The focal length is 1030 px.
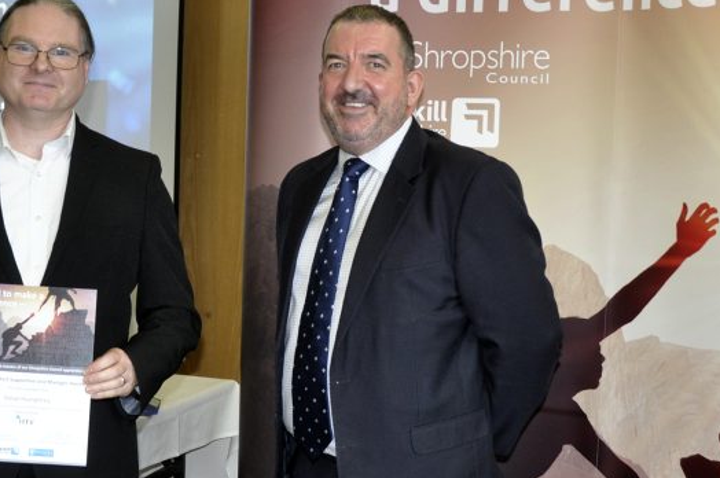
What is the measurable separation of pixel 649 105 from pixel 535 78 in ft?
0.94

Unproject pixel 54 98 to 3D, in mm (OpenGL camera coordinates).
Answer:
(-532, 245, -1776)

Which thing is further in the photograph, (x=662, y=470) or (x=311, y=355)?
(x=662, y=470)

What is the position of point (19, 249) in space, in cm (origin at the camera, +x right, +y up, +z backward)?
(-60, -2, -181)

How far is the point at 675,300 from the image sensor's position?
2.54m

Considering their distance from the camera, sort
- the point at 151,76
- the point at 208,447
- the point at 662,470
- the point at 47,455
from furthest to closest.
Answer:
the point at 151,76 > the point at 208,447 > the point at 662,470 > the point at 47,455

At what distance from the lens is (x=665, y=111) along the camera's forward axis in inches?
99.9

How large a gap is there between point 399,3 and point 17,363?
1.45m

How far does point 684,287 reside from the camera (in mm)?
2526

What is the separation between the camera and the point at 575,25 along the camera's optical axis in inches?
102

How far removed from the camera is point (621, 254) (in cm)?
258

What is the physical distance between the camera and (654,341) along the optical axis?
8.39 ft

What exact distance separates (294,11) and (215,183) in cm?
228

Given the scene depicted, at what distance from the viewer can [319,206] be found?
2.07 meters

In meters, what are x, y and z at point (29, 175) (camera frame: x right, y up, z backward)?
(-0.60, 0.11, -1.84)

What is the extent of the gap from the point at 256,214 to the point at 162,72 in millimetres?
2158

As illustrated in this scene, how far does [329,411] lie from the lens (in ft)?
6.04

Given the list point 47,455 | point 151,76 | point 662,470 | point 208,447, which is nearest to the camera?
point 47,455

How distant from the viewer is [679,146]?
2.52m

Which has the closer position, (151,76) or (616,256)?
(616,256)

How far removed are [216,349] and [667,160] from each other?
2.92 m

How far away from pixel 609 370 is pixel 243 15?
112 inches
